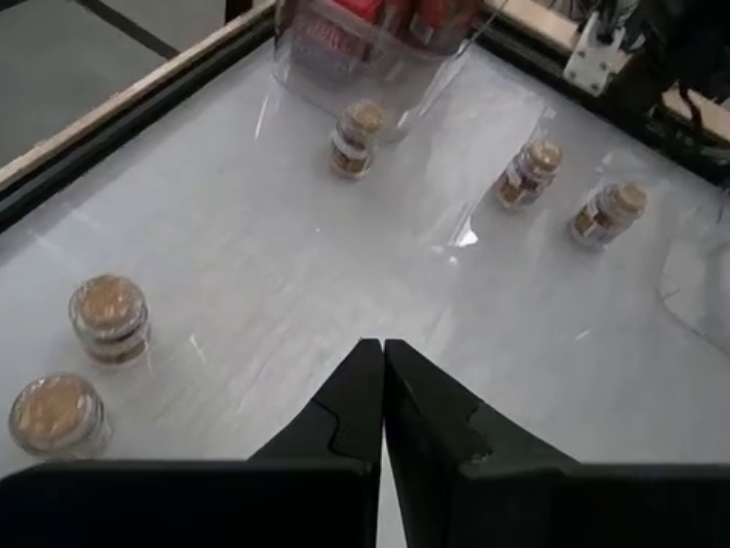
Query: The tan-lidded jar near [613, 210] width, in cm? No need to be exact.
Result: 4 centimetres
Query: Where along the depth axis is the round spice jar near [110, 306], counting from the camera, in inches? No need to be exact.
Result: 10 inches
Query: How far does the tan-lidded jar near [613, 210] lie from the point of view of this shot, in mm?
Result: 434 millimetres
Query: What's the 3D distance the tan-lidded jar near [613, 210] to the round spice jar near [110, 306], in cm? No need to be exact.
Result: 41 centimetres
